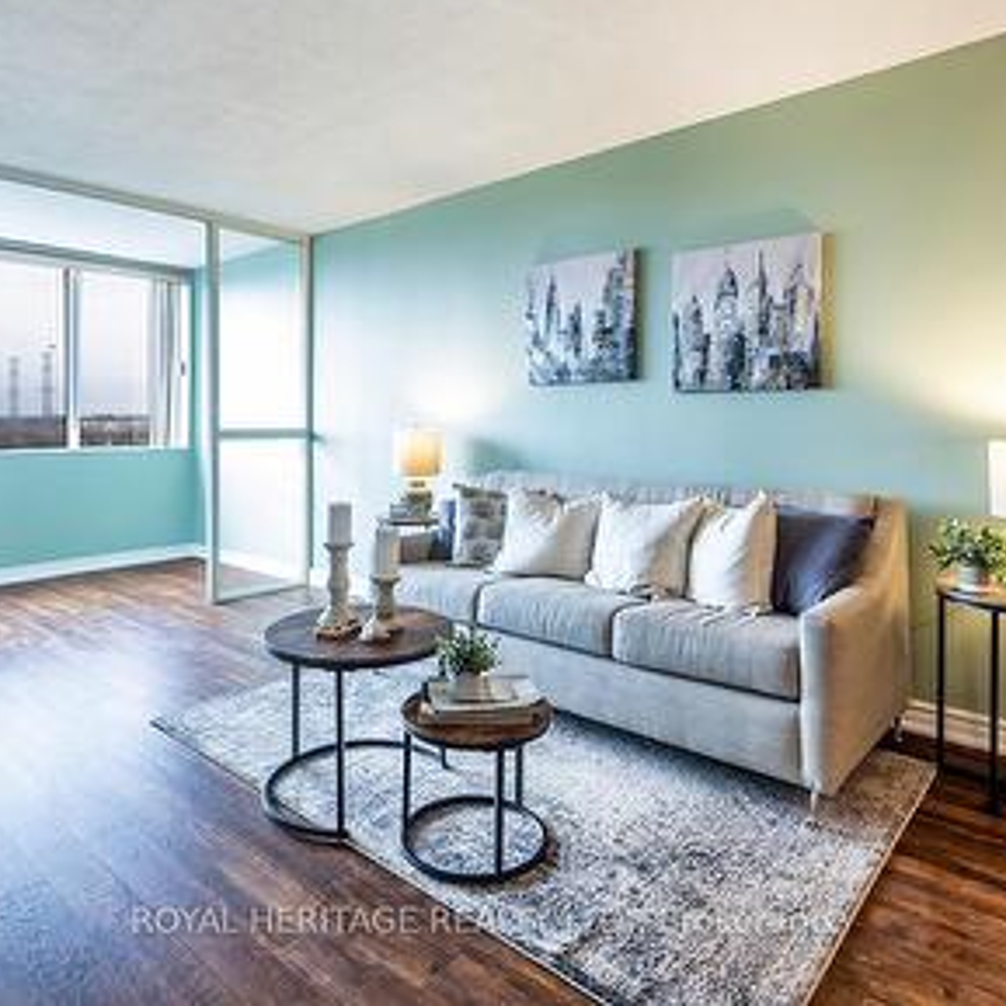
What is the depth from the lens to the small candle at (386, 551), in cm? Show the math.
Edge pixels: (388, 524), (386, 578)
Physical size across the line of sight ≈ 17.5 cm
Size in pixels = sqrt((388 - 386)^2 + (578 - 524)^2) = 54 px
Focal length ≈ 750 px
Distance from the camera = focal length * physical size / size in pixels = 750 * 17.5 / 54 = 243.1 cm
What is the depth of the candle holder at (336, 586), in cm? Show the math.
Edge pixels: (345, 543), (334, 640)
Physical size across the line of sight ≈ 31.8 cm
Size in pixels = sqrt((345 - 334)^2 + (640 - 543)^2) = 98 px
Distance from the camera = focal length * physical size / size in pixels = 750 * 31.8 / 98 = 243.4 cm
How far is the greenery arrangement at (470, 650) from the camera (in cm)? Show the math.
Edge pixels: (436, 651), (497, 651)
Physical size across the line of sight ≈ 16.9 cm
Size in pixels = 497 - 436 = 61 px
Distance from the camera = focal length * physical size / size in pixels = 750 * 16.9 / 61 = 207.8 cm
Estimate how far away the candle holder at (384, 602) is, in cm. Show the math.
Edge pixels: (393, 574), (388, 625)
Physical size across the line of sight ≈ 16.6 cm
Size in pixels = sqrt((393 - 388)^2 + (625 - 574)^2) = 51 px
Distance from the camera = focal length * physical size / size in pixels = 750 * 16.6 / 51 = 244.1 cm
